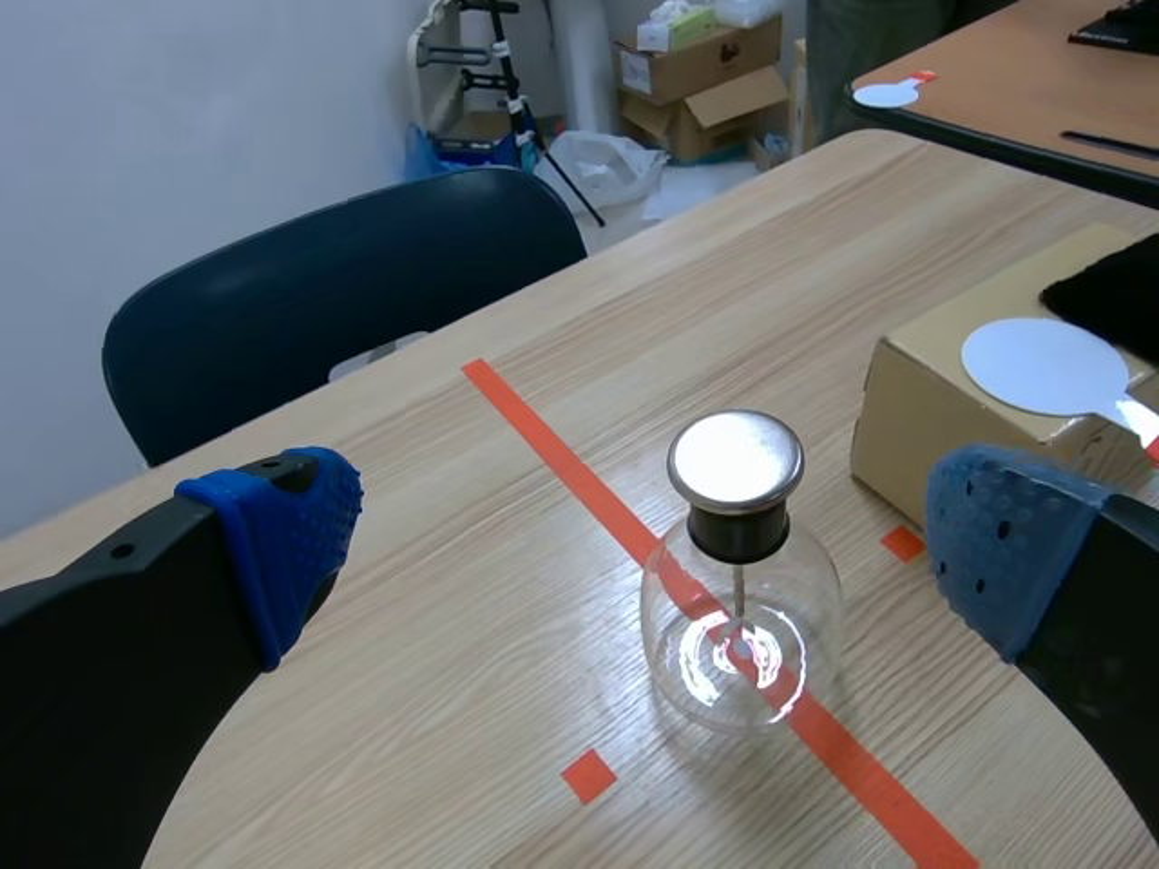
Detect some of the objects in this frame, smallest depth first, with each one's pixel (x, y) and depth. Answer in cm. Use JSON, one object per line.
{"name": "glass jar", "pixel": [741, 607], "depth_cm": 29.1}
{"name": "white round paddle", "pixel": [1045, 366], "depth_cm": 33.6}
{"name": "cardboard box", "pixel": [920, 402], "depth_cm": 36.2}
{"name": "dark blue chair", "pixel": [243, 330], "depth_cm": 60.4}
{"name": "white round paddle", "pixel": [904, 93], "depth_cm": 79.9}
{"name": "black tripod", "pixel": [524, 131], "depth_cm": 188.0}
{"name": "tissue box", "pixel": [660, 37], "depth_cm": 193.9}
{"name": "white plastic bag", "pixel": [609, 171], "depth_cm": 196.7}
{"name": "cardboard box", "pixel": [723, 55], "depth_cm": 202.8}
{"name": "cardboard box", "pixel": [723, 116], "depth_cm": 203.6}

